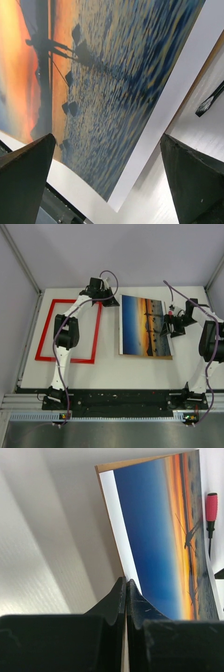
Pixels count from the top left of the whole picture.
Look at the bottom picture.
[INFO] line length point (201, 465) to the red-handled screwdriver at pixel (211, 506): 8.2 centimeters
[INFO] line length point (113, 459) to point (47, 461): 7.8 centimeters
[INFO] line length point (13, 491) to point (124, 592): 12.7 centimeters
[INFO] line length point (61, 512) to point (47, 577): 6.5 centimeters
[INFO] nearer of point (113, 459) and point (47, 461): point (47, 461)
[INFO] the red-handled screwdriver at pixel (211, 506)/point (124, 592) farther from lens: the red-handled screwdriver at pixel (211, 506)
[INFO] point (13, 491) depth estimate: 15.7 centimeters
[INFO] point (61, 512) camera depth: 18.4 centimeters
